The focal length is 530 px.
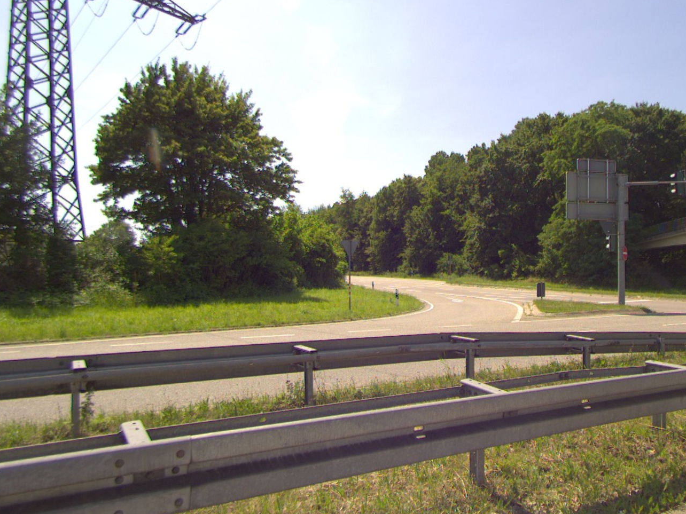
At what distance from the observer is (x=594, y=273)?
167 feet

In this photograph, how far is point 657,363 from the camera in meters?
6.95

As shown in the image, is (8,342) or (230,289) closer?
(8,342)

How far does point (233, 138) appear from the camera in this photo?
26738 mm

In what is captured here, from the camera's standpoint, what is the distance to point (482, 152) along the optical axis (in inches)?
2995

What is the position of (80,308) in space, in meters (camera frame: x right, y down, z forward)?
(-8.35, 1.59, 17.66)

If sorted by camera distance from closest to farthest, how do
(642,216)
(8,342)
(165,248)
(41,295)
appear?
(8,342) < (41,295) < (165,248) < (642,216)

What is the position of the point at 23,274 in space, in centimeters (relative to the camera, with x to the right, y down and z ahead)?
(-1191, 64, 2087)

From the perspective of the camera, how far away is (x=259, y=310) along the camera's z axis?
19.1m

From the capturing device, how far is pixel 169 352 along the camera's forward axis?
1029 centimetres

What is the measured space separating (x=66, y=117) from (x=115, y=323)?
58.4ft

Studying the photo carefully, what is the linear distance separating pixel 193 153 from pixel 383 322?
1381cm

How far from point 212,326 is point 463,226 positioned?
6644 cm

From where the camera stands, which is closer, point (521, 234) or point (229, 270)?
point (229, 270)

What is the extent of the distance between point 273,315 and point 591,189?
1500 centimetres

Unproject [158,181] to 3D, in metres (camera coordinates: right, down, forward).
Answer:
(-8.51, -3.37, 25.34)

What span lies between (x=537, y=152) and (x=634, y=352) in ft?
196

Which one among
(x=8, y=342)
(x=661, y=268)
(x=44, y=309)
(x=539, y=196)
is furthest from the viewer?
(x=539, y=196)

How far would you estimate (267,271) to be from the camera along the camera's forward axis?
27258 mm

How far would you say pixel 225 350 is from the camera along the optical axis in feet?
33.8

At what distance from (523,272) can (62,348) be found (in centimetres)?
5704

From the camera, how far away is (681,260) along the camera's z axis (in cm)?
5212

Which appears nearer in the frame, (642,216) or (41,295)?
(41,295)
